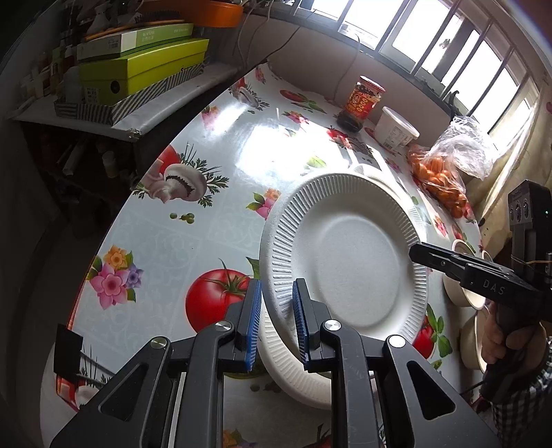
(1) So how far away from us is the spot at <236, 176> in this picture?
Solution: 0.244 meters.
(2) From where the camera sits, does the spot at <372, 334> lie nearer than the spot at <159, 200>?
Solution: Yes.
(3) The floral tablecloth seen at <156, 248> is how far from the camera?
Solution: 0.170 meters.
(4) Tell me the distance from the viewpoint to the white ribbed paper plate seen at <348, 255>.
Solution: 0.162 meters.
